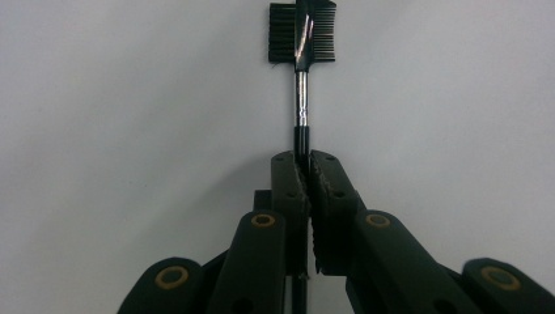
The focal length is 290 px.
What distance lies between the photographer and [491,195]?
0.360ft

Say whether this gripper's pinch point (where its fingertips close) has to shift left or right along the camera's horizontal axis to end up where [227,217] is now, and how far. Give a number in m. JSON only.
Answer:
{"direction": "left", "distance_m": 0.030}

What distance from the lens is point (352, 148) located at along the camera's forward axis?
0.366 feet

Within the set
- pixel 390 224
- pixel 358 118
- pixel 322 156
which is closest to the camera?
pixel 390 224

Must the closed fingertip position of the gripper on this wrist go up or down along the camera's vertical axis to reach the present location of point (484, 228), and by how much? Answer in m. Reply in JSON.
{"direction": "down", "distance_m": 0.020}

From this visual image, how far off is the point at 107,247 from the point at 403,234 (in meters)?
0.111

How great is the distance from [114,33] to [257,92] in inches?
2.49

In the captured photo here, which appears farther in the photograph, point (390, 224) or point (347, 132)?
point (347, 132)

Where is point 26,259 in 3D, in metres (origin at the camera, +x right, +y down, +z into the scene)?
(-0.103, 0.042, 0.116)

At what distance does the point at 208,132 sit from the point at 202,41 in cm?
3.7

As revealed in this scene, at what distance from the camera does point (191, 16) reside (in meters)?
0.114

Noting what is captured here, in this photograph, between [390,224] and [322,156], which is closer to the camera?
[390,224]

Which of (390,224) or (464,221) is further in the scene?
(464,221)

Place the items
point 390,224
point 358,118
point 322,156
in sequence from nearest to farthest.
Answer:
1. point 390,224
2. point 322,156
3. point 358,118

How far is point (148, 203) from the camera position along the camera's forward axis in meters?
0.114

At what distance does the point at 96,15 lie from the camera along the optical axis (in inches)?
4.52

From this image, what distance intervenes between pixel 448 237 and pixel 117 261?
13.2 cm

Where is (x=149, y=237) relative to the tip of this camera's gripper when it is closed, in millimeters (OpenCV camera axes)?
(-61, 25, 0)

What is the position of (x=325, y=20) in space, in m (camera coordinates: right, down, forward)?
(0.019, -0.053, 0.110)

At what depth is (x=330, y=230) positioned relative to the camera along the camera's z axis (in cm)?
7.4

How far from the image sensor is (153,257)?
0.373 ft

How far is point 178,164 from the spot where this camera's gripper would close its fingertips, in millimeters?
49

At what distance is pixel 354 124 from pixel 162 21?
0.286ft

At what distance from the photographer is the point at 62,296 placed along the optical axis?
0.115 metres

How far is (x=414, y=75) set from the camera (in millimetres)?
111

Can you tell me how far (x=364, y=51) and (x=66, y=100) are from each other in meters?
0.122

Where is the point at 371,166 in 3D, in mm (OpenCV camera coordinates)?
(37, 4, 111)
